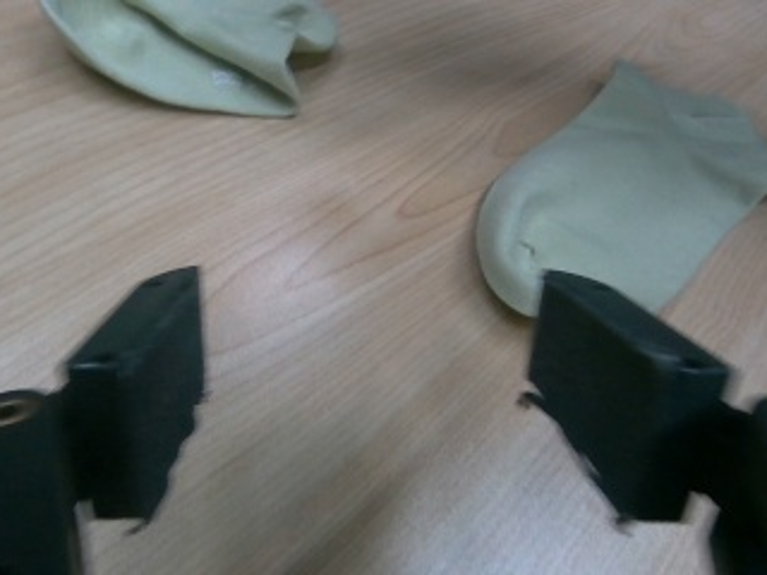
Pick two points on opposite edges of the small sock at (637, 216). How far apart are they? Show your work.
Real size: about 7.4 cm
Opposite edges: (558, 134), (691, 273)
Size in pixels = sqrt((691 - 558)^2 + (273 - 134)^2) = 192 px
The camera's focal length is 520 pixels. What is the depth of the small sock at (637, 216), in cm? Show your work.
Depth = focal length * real size / size in pixels = 520 * 7.4 / 192 = 20.0 cm
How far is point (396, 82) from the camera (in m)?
0.223
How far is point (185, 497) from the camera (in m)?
0.114
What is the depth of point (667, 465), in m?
0.068
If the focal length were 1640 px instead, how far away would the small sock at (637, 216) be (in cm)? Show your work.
Depth = focal length * real size / size in pixels = 1640 * 7.4 / 192 = 63.2 cm
